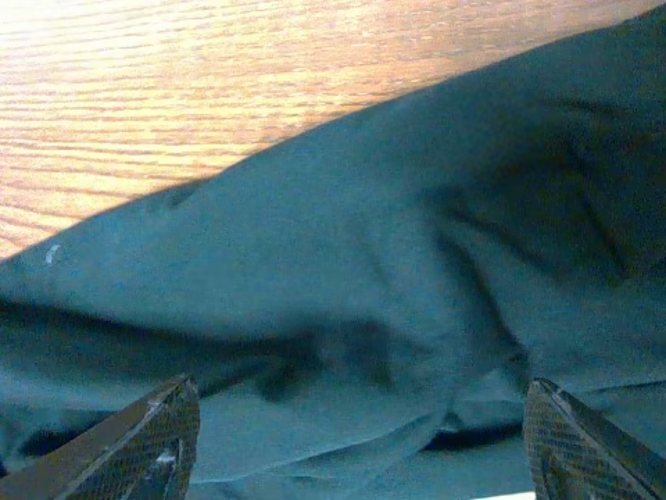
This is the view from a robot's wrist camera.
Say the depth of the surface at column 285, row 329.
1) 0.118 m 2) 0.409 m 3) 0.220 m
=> 3) 0.220 m
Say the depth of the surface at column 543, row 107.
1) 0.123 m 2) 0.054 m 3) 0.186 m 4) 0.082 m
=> 3) 0.186 m
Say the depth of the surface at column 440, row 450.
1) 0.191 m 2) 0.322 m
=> 1) 0.191 m
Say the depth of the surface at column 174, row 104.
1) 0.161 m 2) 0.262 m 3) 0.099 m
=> 2) 0.262 m
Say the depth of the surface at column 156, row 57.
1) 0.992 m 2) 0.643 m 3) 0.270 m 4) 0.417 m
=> 3) 0.270 m
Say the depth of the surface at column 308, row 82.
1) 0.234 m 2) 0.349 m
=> 1) 0.234 m
